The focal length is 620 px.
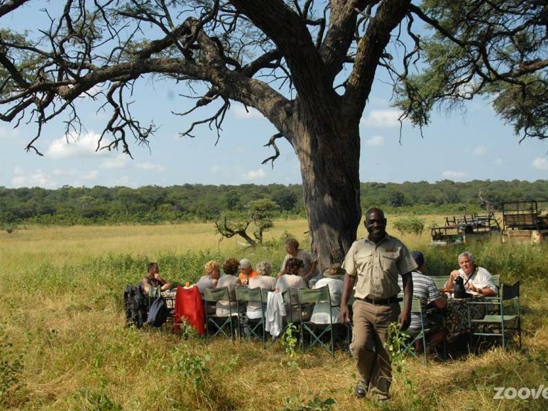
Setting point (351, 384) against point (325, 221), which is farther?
point (325, 221)

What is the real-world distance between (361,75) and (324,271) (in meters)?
2.56

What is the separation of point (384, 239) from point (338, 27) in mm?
4481

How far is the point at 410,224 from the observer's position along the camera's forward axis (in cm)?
2554

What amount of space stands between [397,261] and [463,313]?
176cm

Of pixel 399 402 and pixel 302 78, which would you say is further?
pixel 302 78

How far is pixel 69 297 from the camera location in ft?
32.1

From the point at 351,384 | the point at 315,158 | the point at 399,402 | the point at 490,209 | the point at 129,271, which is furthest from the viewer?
the point at 490,209

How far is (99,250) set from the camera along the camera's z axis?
76.2 feet

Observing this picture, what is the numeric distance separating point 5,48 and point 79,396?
7298 millimetres

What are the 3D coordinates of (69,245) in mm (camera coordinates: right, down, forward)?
(-8874, 1753, 26905)

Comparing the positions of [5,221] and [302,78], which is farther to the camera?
[5,221]

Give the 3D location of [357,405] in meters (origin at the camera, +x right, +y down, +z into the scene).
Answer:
(0.60, 1.45, 4.53)

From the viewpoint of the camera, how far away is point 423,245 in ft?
48.5

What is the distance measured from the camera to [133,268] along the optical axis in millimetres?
12259

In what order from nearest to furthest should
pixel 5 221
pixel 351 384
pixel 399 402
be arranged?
pixel 399 402, pixel 351 384, pixel 5 221

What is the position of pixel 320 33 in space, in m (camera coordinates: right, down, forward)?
(0.71, -2.61, 9.51)

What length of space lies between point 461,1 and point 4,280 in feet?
32.5

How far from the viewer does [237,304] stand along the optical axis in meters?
7.00

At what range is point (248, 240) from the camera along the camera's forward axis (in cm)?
1852

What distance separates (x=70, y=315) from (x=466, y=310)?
18.0ft

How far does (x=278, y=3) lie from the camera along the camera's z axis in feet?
23.7

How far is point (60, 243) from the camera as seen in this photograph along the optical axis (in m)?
28.8
